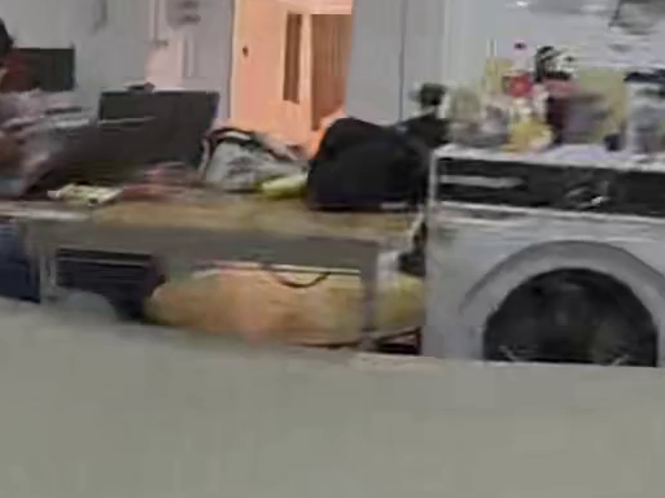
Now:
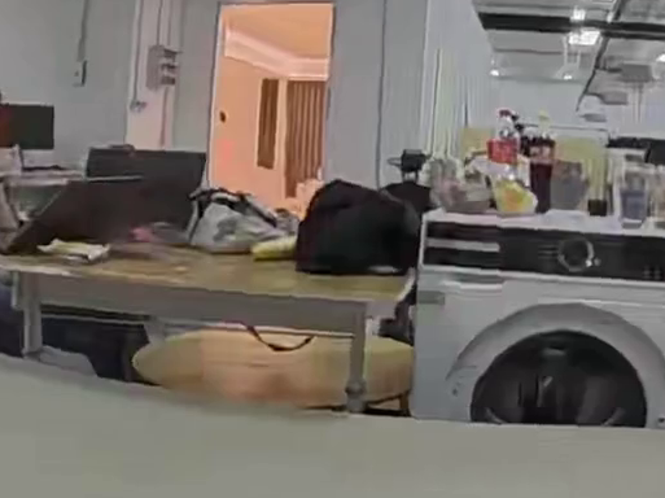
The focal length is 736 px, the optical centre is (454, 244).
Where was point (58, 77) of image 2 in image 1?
[78, 19]
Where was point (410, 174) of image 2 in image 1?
[430, 108]
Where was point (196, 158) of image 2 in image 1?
[208, 98]
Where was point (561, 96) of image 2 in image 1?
[588, 27]
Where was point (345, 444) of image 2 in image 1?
[350, 385]
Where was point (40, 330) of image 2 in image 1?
[57, 273]
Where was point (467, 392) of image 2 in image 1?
[478, 328]
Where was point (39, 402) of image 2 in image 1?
[49, 354]
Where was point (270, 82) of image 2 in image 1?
[293, 16]
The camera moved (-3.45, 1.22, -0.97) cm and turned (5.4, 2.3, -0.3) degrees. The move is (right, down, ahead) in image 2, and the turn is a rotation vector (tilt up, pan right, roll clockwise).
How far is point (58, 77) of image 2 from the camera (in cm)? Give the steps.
In image 1: (78, 19)
Lens distortion: too large to triangulate
Depth ≈ 568.9 cm
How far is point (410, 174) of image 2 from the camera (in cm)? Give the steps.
In image 1: (430, 108)
Lens distortion: small
Without the rotation = (430, 108) rotated by (-5.4, -2.3, 0.3) degrees = (401, 178)
Shift in x = 401 − 410 = -9 px, too small to triangulate
Depth ≈ 276.5 cm
